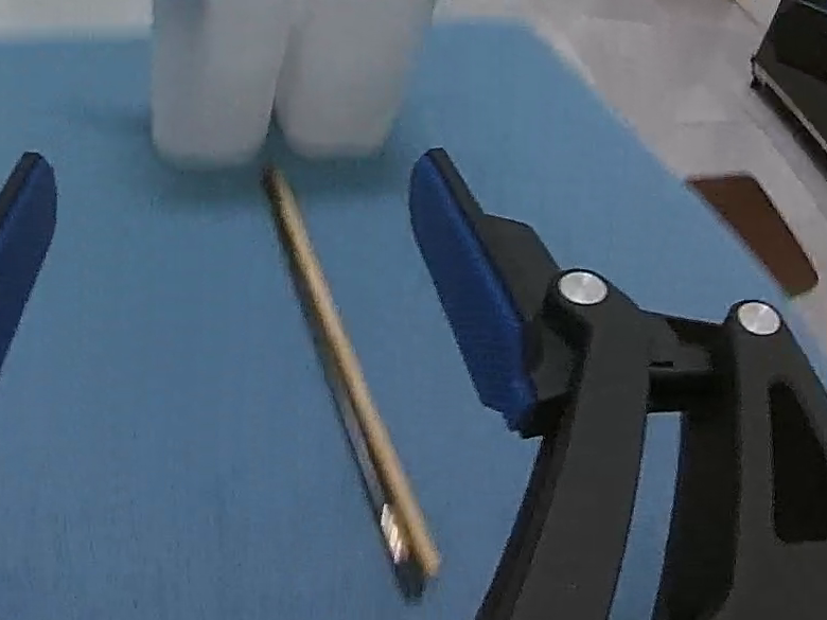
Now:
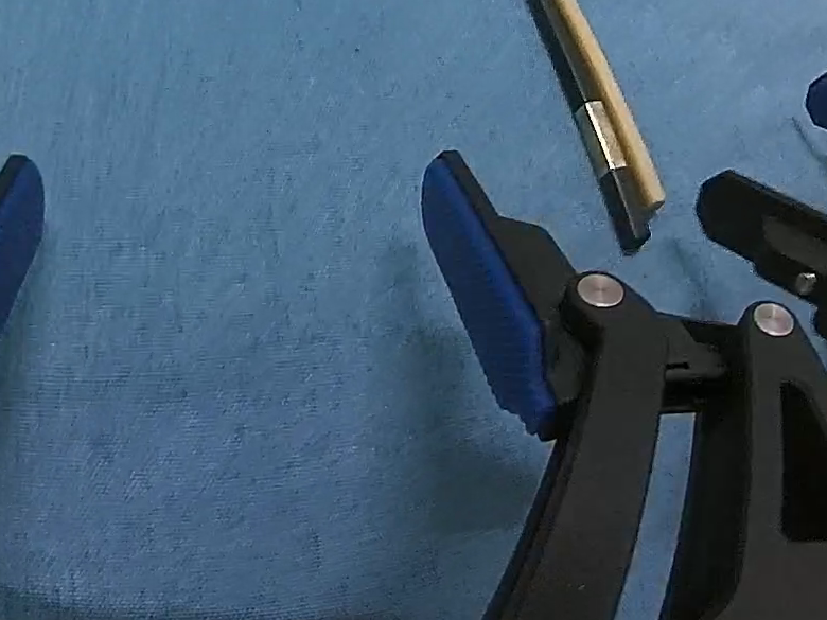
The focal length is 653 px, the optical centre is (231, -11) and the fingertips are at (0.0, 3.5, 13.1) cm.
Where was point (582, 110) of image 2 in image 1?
[380, 513]
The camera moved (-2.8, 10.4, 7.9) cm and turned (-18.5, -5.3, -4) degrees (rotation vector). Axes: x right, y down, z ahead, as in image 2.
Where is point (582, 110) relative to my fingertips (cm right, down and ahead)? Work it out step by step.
In image 1: (380, 513)
Lens distortion: large, but it has little effect on this depth
Corrected for the turn = (380, 513) rotated by (18.5, 5.3, 4) degrees = (389, 246)
Parallax in x = 389 - 582 = -193 px
Pixels from centre = 389 - 231 = 158 px
Depth = (focal length × move right - pixels from centre × move ahead) / parallax = (653 × (-2.8) - 158 × 7.9) / (-193) = (-1828.4 - 1248.2) / (-193) = -3076.6 / (-193) = 15.9 cm
Right of the camera ≈ 9.6 cm
Down from the camera ≈ 3.4 cm
From the fingertips = (right, down, depth) - fingertips = (9.6, 3.4, 15.9) - (0.0, 3.5, 13.1) = (9.6, -0.1, 2.8) cm
Between the fingers? no
